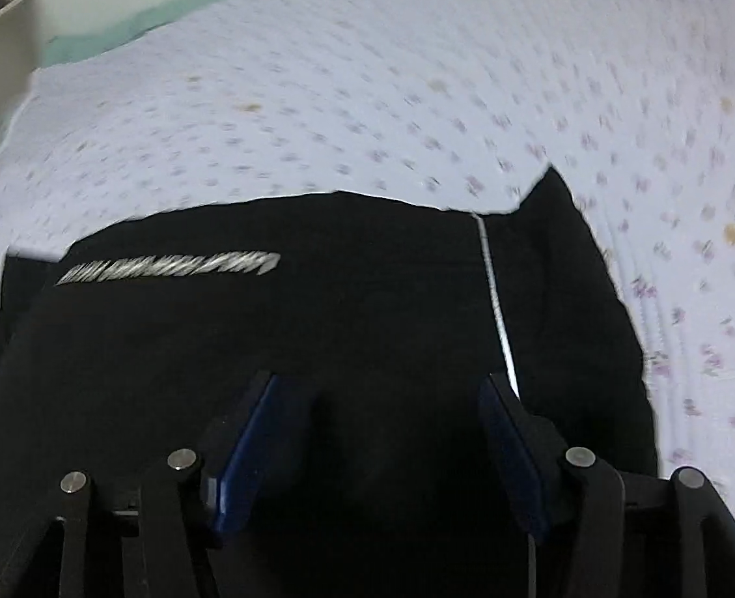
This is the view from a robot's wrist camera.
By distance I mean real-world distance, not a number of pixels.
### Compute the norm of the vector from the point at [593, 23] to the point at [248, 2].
0.649 metres.

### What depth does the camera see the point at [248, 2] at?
0.627 metres.

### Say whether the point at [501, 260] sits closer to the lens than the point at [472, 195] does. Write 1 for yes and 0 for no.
1

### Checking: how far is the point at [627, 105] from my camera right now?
0.304 metres.

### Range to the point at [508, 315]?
0.181 metres.

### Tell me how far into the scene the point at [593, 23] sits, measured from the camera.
0.390 metres.

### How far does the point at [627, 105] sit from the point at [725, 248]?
0.187 metres.

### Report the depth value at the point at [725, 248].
0.204 metres.

